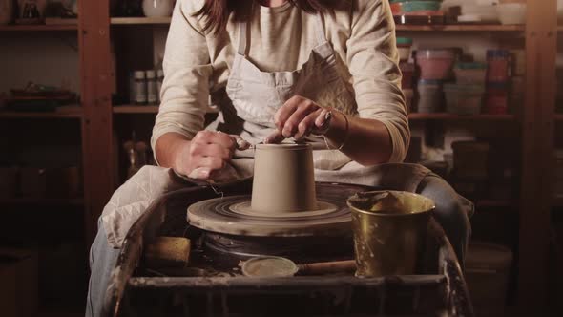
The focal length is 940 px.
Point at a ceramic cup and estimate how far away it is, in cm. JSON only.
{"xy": [283, 179], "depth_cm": 166.4}
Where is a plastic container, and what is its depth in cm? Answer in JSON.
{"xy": [435, 63], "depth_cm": 323.9}
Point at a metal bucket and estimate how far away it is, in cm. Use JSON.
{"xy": [388, 231], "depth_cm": 140.4}
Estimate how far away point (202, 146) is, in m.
1.743
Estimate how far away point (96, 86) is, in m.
3.224
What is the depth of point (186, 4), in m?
2.160
